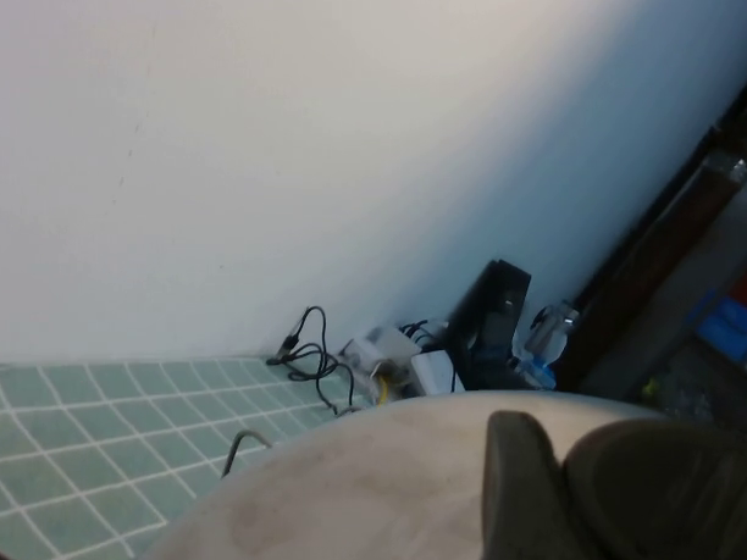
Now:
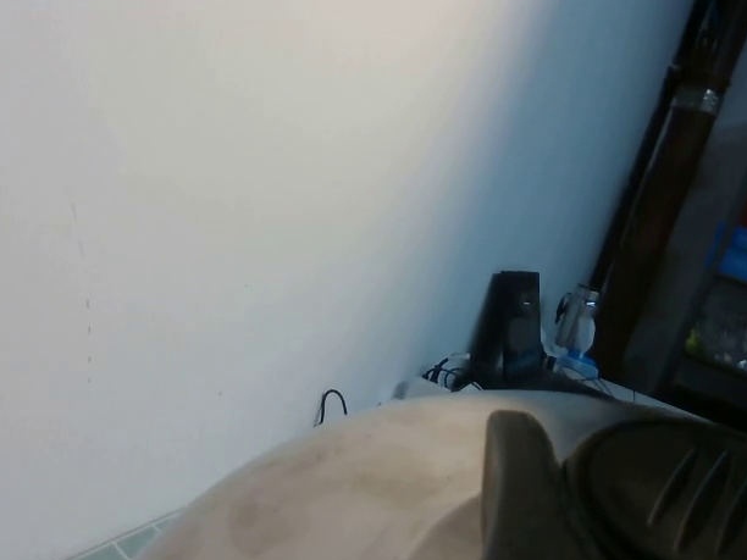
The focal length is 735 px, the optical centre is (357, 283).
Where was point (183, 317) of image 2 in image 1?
[213, 180]
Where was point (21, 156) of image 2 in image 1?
out of view
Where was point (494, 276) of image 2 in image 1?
[492, 263]
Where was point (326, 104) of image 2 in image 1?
[405, 25]
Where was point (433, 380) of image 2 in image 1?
[408, 335]
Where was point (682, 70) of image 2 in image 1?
[724, 133]
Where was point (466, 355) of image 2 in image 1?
[445, 324]
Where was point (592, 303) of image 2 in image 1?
[570, 321]
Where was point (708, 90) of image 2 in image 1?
[741, 161]
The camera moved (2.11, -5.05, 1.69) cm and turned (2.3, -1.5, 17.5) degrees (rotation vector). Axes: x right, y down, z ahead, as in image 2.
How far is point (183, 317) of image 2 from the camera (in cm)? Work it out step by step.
Same point in image 1: (213, 180)
Lens distortion: small
Without the rotation = (213, 180) rotated by (-2.3, 1.5, -17.5) degrees = (213, 255)
Parallax in y = 255 − 317 = -62 px
Pixels from centre = 255 − 283 = -28 px
Depth = (focal length × move down − pixels from centre × move ahead) ÷ parallax = (735 × (-5.05) − (-28) × 1.69) ÷ (-62) = (-3711.75 − (-47.32)) ÷ (-62) = -3664.43 ÷ (-62) = 59.1 cm
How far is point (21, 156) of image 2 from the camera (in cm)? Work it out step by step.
Same point in image 1: out of view, so can't triangulate
Depth by eye ≈ 40.4 cm
